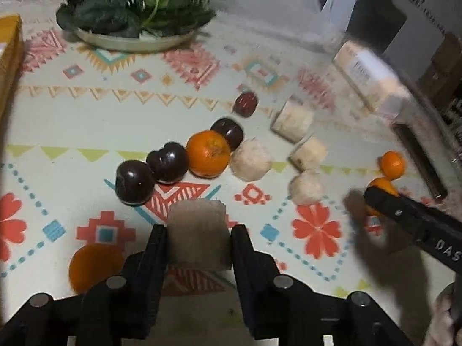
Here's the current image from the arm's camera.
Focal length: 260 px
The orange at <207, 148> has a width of 30 mm.
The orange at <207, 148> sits 176 mm from the camera.
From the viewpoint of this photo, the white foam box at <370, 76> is 345 mm away.
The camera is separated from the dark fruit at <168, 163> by 168 mm.
